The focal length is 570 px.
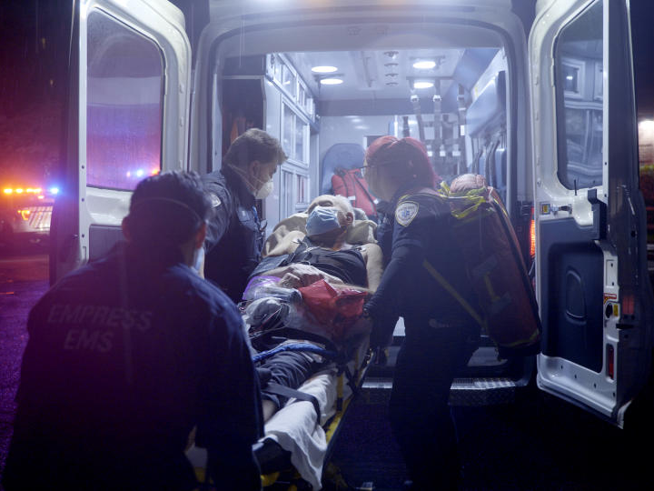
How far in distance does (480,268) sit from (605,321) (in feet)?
2.36

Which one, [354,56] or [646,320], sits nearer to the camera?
[646,320]

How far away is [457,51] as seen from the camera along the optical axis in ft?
23.5

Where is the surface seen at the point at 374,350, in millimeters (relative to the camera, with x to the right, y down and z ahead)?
(290, 639, 3493)

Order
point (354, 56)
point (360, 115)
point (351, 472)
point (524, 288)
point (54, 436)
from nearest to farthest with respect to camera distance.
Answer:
point (54, 436)
point (524, 288)
point (351, 472)
point (354, 56)
point (360, 115)

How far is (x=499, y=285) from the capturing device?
2.52 metres

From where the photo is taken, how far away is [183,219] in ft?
4.97

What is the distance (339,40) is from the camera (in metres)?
4.15

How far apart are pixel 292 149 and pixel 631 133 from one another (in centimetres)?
543

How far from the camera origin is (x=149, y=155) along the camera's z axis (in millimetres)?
3652

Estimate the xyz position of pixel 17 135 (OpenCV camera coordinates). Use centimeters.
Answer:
(-1230, -435, 2257)

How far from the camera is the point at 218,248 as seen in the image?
3652 millimetres

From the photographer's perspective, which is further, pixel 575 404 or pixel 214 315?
pixel 575 404

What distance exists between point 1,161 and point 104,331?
26731 millimetres

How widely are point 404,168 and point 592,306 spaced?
4.06 ft

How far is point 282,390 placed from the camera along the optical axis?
7.31 feet

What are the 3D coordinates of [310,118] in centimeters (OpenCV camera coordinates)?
(-27, -203, 916)

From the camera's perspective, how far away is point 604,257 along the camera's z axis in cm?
273

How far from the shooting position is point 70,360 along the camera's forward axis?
1.37 metres

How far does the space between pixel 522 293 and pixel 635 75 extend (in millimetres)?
1093

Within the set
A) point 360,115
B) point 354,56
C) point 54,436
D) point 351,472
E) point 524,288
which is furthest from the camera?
point 360,115

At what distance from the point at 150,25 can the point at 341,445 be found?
109 inches

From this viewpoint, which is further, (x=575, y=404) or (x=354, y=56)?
(x=354, y=56)
